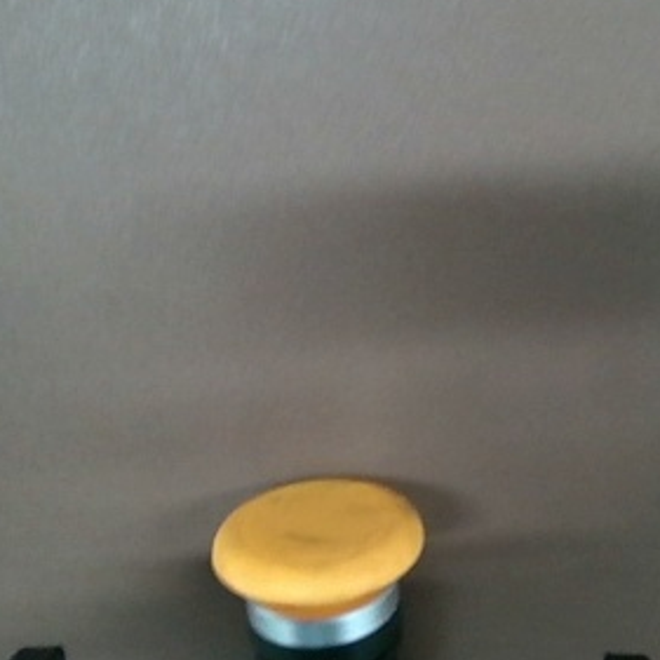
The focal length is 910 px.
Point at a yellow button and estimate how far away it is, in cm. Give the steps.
Position in the image: (311, 550)
Edge pixels: (212, 548), (421, 548)
Size in pixels = 421 − 212 = 209 px
Real size ≈ 3.8 cm
Distance from the camera = focal length × real size ÷ size in pixels = 910 × 3.8 ÷ 209 = 16.5 cm
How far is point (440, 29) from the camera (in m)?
0.162
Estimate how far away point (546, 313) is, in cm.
17.5
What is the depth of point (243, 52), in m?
0.163
